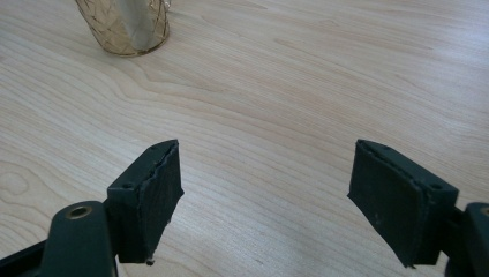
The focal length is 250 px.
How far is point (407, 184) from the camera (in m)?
0.070
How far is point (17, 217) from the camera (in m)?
0.149
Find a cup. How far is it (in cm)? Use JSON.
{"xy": [128, 22], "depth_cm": 21.5}
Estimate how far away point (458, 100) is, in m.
0.200
